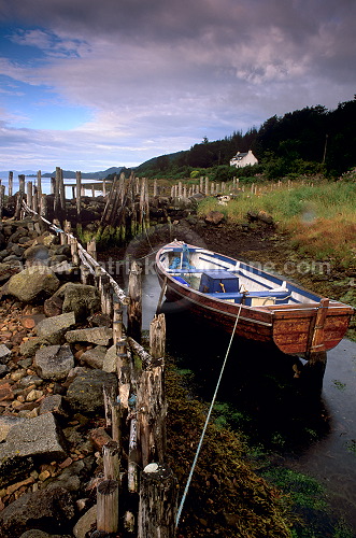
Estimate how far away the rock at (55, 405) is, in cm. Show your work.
Opposite edges: (39, 412), (67, 412)
True size ~ 35.8 cm
Size in pixels = 67 - 39 = 28 px
Focal length ~ 330 px
Depth = focal length * true size / size in pixels = 330 * 35.8 / 28 = 421.9 cm
